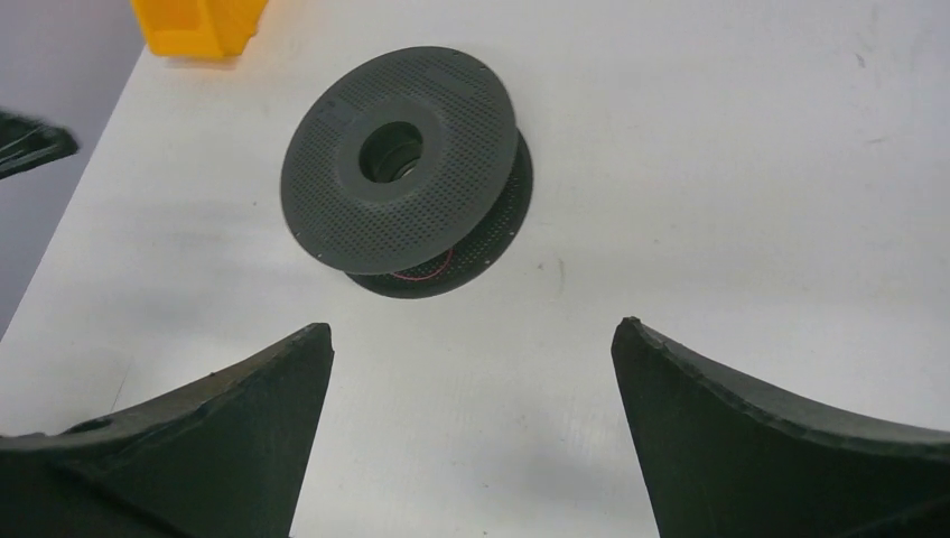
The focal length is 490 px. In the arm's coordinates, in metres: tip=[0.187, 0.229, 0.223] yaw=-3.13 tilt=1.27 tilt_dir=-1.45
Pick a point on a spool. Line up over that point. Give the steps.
Spool: pixel (407, 178)
Where the gripper would land: (570, 403)
Error right in the picture ≈ -0.099 m
Error up in the picture ≈ 0.158 m
Picture right, in the arm's axes = (cos(yaw), sin(yaw)) = (cos(-3.13), sin(-3.13)) = (-1.000, -0.012)
Picture up, in the arm's axes = (-sin(yaw), cos(yaw)) = (0.012, -1.000)
Move = error right × picture right + error up × picture up = -0.099 × (-1.000, -0.012) + 0.158 × (0.012, -1.000) = (0.101, -0.157) m
Goal = tip + move = (0.187, 0.229) + (0.101, -0.157) = (0.288, 0.072) m
Length of the move = √(0.101² + (-0.157)²) = 0.187 m
Lined up already (within 0.02 m)? 0.187 ≥ 0.02, so no
